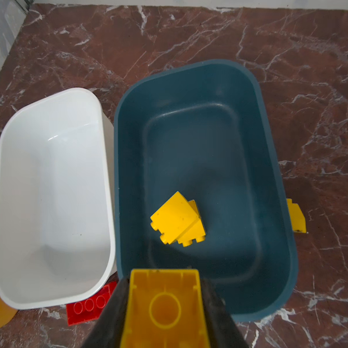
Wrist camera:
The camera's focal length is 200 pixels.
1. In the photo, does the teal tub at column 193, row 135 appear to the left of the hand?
no
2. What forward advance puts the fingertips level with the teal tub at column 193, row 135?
0.207m
